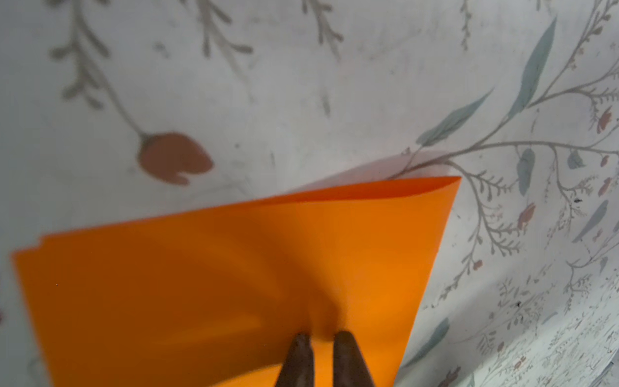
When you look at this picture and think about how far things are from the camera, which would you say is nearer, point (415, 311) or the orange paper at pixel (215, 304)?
The orange paper at pixel (215, 304).
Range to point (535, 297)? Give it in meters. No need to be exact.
Approx. 0.20 meters.
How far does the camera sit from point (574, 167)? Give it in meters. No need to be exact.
Approx. 0.14 meters.
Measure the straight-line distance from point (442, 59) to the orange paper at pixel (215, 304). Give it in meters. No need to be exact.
Approx. 0.08 meters.
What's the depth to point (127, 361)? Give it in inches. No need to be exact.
Approx. 3 inches.
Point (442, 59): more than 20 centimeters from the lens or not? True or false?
False.
